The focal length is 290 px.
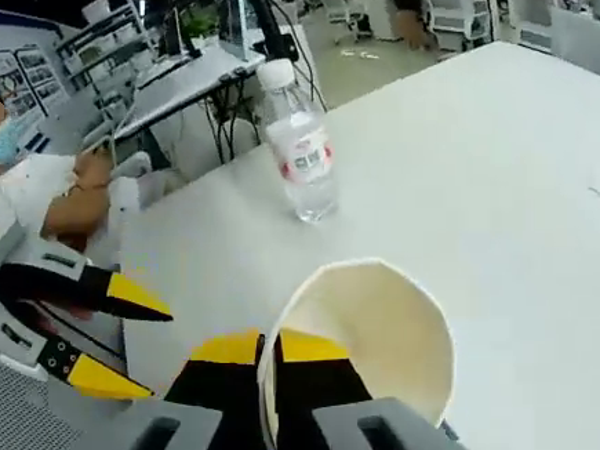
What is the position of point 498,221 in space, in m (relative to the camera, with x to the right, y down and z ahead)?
(0.215, 0.002, 0.260)

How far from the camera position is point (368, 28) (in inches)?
136.07

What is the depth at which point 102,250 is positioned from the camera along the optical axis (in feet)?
1.903

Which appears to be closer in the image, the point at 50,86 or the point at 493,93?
the point at 493,93

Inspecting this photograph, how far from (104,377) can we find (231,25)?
0.512 m

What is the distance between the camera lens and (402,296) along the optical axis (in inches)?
4.75

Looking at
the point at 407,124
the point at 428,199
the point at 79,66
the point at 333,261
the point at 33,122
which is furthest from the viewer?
the point at 79,66

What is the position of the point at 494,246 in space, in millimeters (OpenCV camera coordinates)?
(195, 25, 243)

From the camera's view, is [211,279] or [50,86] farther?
[50,86]

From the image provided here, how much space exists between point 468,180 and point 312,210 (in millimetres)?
198

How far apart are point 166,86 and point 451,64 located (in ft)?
2.203

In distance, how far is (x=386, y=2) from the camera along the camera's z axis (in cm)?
294.1

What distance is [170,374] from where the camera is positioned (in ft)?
0.746

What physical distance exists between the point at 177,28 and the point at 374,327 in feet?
4.431

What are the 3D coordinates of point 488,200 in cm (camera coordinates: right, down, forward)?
(21.8, -2.2, 28.2)

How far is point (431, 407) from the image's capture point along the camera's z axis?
3.78 inches

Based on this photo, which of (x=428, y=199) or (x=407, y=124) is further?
(x=407, y=124)

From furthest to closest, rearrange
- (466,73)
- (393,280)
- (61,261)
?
(466,73)
(61,261)
(393,280)

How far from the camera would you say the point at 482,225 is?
10.41 inches

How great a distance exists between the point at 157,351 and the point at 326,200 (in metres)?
0.234

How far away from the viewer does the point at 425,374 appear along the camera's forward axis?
4.34 inches

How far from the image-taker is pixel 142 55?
3328 mm

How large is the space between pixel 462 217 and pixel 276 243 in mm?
207
